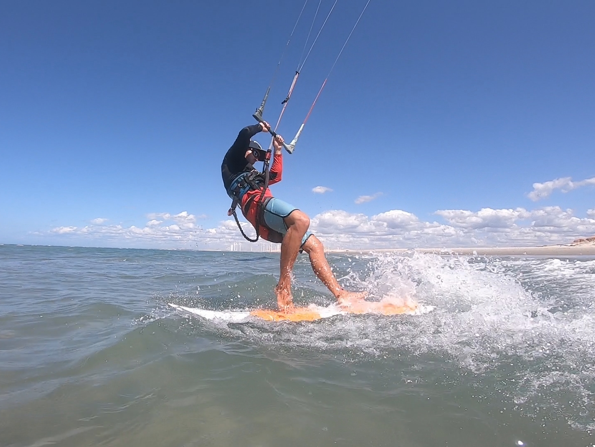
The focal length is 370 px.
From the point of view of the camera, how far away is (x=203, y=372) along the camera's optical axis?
2.54 metres

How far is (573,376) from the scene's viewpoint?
2.40 metres

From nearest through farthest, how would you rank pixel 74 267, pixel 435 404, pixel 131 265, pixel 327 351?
pixel 435 404, pixel 327 351, pixel 74 267, pixel 131 265

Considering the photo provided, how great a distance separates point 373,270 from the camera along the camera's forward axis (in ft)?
28.3

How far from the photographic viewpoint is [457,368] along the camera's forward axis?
2.62m

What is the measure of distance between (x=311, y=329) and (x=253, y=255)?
105 feet

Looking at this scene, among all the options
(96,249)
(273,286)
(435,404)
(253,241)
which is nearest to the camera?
(435,404)

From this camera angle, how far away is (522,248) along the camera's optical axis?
33.8 m

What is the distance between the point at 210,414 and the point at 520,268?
971 centimetres

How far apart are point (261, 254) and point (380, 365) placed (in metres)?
46.5

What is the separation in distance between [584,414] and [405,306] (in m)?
2.65

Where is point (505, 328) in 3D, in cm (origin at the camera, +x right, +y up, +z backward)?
(191, -96, -353)

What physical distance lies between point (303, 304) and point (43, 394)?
375cm

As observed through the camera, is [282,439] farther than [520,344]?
No

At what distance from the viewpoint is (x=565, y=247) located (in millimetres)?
26907

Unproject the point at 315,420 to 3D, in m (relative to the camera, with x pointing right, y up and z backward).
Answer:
(0.09, -1.03, -1.95)

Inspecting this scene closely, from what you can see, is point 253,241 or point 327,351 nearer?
point 327,351

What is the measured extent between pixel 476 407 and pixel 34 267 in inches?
505

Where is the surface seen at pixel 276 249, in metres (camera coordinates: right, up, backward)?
(-3.58, -4.32, -61.52)

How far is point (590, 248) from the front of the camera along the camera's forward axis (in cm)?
2252

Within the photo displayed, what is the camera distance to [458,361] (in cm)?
274

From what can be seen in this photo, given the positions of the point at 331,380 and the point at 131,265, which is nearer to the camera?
the point at 331,380

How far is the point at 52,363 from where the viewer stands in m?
2.67
